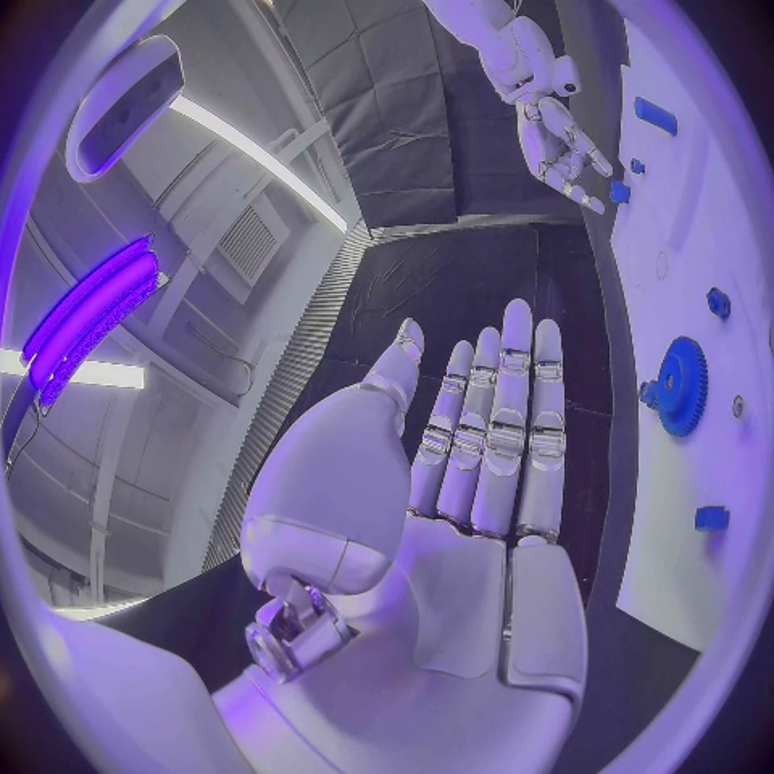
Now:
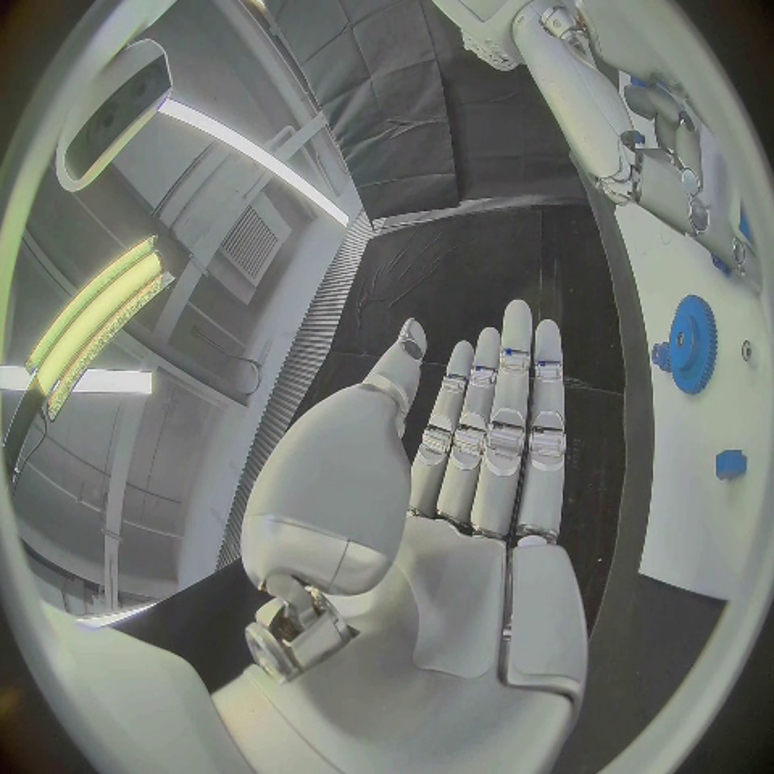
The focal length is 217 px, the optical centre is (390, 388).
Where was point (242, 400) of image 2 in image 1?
[233, 401]
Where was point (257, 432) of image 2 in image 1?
[247, 434]
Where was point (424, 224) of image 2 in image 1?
[422, 237]
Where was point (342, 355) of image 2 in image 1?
[335, 362]
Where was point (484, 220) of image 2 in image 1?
[481, 235]
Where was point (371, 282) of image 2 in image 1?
[367, 291]
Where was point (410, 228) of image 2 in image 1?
[408, 239]
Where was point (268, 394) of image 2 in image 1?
[260, 396]
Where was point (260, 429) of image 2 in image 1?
[250, 431]
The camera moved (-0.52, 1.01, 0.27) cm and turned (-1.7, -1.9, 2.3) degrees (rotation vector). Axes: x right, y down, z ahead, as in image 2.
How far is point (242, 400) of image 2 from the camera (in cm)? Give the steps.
Same point in image 1: (233, 401)
Lens distortion: too large to triangulate
Depth by eye ≈ 163.5 cm
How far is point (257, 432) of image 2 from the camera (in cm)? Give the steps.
Same point in image 1: (247, 434)
Lens distortion: too large to triangulate
Depth by eye ≈ 140.6 cm
